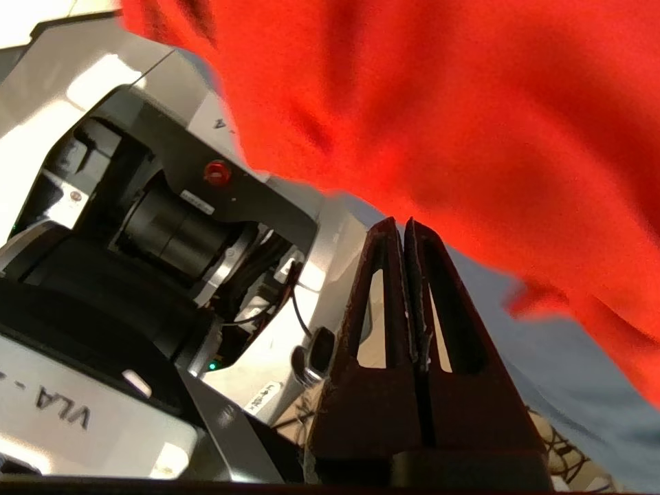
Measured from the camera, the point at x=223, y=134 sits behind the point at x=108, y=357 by 19.7 cm.
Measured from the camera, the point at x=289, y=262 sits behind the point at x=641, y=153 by 57.8 cm.
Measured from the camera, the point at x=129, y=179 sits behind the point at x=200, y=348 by 22.7 cm.
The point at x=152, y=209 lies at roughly 61.2 cm from the camera.
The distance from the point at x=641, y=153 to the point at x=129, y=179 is 62.3 cm.
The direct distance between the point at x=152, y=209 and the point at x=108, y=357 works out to 34.4 cm.
